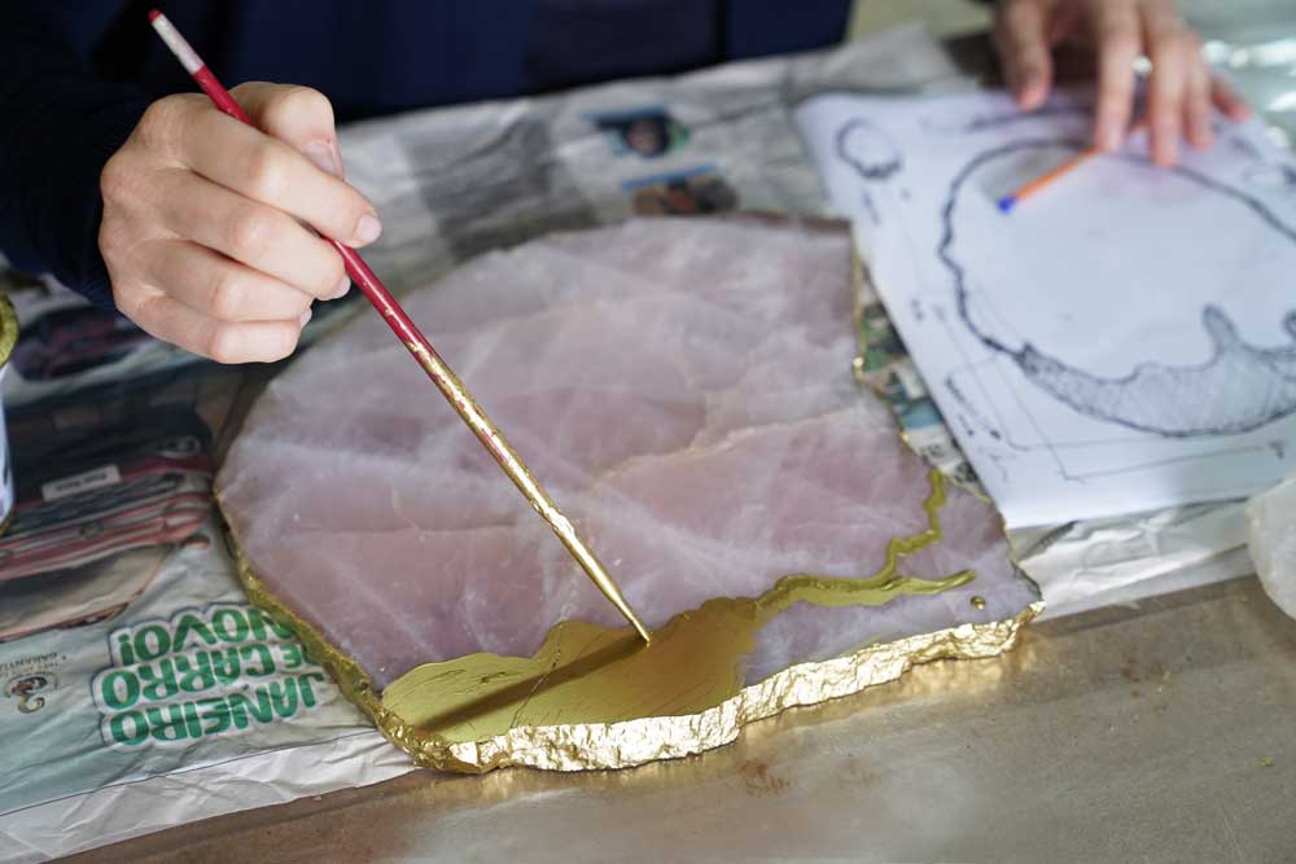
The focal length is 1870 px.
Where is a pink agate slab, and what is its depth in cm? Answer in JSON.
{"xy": [620, 446], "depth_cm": 56.6}
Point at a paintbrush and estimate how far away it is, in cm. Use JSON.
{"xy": [424, 351], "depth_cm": 47.9}
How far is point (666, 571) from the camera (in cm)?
53.2
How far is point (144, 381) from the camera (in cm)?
60.3
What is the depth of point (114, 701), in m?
0.51
